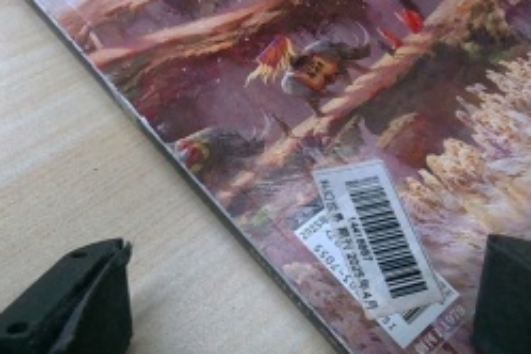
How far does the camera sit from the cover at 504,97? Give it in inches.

I'd estimate 5.3 inches.

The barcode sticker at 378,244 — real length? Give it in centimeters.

I make the barcode sticker at 378,244 about 3.9 centimeters.

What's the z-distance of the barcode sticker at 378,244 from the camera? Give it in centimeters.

I'd say 10.9 centimeters.

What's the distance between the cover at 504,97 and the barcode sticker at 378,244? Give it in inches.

Looks like 2.5 inches.

